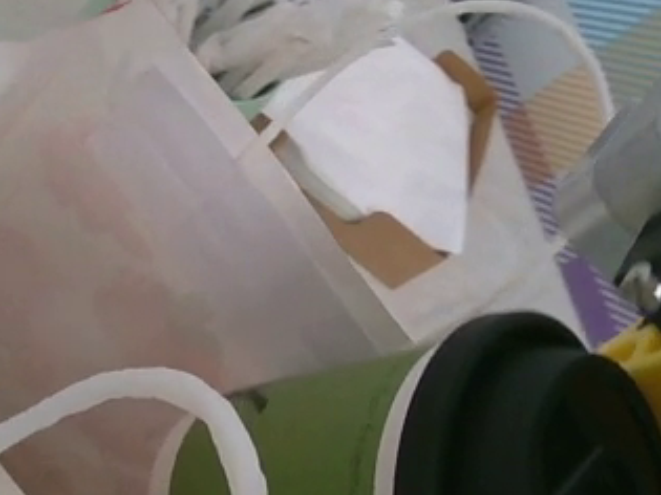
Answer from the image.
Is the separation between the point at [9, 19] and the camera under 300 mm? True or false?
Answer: false
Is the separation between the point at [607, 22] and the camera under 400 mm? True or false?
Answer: false
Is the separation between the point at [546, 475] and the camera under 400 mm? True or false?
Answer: true
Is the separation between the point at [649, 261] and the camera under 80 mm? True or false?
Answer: false
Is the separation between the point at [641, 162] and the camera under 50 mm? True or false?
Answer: false
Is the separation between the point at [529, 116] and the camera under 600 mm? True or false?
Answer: false
